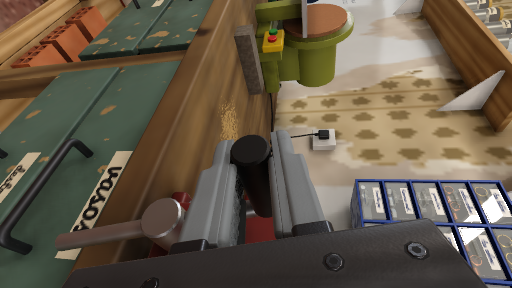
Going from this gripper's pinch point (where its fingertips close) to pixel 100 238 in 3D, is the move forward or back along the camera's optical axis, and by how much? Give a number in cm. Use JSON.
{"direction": "forward", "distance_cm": 2.0}

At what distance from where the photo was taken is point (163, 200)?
6.88 inches

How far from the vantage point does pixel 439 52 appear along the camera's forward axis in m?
1.212

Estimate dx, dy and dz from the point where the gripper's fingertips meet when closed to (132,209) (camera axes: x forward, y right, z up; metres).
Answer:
(0.084, -0.114, -0.054)

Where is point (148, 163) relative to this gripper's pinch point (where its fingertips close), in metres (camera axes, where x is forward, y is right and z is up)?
(0.117, -0.114, -0.014)

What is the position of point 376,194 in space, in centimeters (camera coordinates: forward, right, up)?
(66.2, 31.2, -13.1)

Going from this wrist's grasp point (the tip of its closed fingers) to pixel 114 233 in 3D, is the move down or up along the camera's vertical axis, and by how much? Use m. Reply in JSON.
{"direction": "down", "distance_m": 0.053}

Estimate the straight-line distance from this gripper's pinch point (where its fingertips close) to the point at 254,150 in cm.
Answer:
3.1

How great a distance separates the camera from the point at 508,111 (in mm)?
828

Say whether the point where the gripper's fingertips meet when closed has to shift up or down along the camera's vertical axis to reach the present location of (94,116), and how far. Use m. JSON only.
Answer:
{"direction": "up", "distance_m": 0.049}

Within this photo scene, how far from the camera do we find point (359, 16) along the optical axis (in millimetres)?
1556

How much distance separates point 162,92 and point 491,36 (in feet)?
3.776

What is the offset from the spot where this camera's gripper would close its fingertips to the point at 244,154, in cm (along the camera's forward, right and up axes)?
(-3.1, -0.6, 0.2)

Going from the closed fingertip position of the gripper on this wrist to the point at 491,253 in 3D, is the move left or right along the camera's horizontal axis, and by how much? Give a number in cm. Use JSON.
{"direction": "right", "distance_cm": 49.3}

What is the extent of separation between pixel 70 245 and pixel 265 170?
15.2 cm

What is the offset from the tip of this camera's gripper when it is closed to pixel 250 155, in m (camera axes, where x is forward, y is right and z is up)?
(-0.032, -0.003, 0.002)

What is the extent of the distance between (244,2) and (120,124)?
455 millimetres

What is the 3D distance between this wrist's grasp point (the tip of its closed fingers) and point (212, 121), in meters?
0.276

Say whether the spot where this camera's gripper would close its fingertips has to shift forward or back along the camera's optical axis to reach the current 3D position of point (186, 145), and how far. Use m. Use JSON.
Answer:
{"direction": "forward", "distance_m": 0.176}

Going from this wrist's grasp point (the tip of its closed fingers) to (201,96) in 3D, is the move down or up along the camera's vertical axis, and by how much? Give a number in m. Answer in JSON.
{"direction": "up", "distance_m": 0.077}
